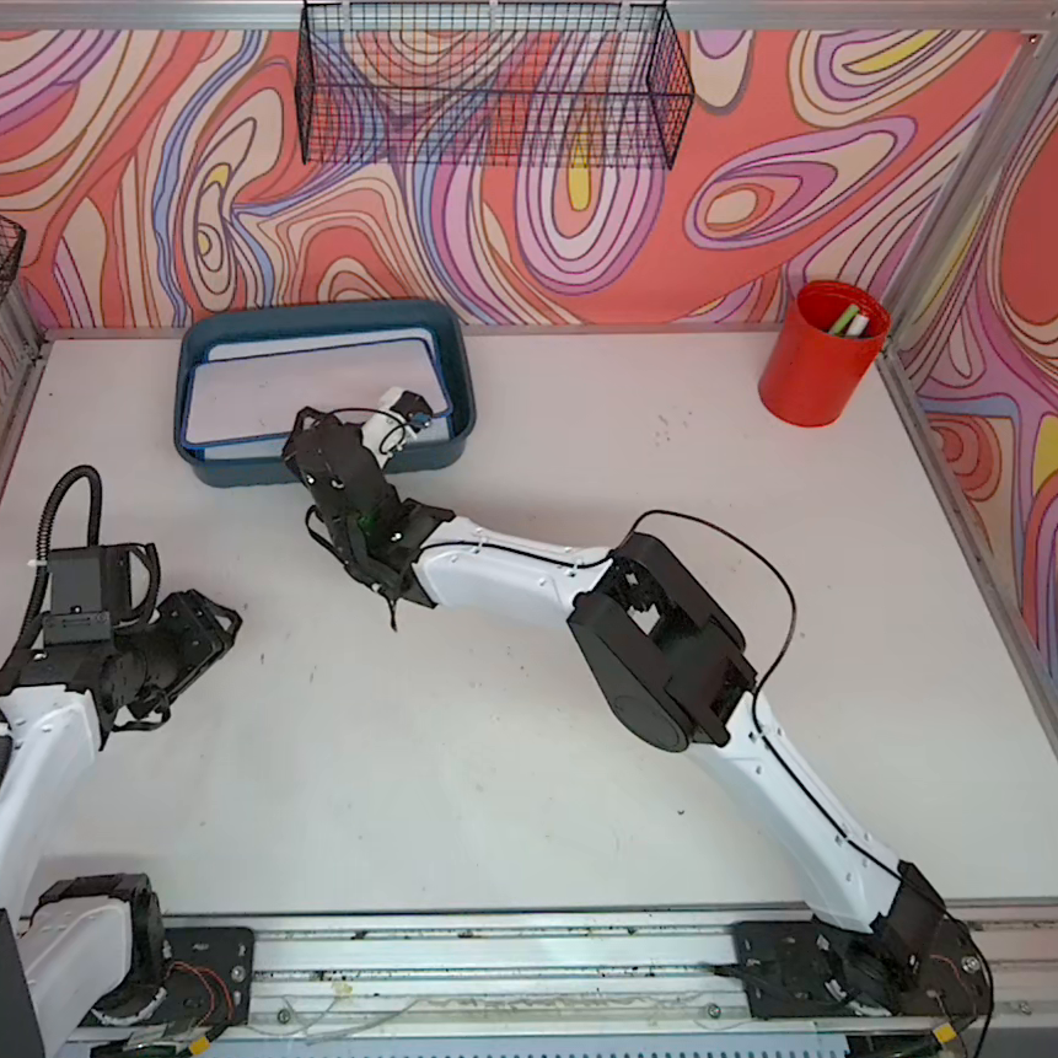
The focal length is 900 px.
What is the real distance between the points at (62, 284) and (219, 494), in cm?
38.6
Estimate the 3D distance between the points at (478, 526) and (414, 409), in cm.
18.8
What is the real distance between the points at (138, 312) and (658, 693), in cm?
91.3
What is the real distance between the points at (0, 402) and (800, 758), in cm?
103.7
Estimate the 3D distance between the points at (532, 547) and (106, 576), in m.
0.329
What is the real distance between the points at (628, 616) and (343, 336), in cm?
66.7
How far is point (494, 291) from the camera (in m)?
1.231
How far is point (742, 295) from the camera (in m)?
1.232
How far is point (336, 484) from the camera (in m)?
0.756
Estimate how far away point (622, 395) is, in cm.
119.5
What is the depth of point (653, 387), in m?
1.171
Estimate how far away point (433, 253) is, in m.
1.175
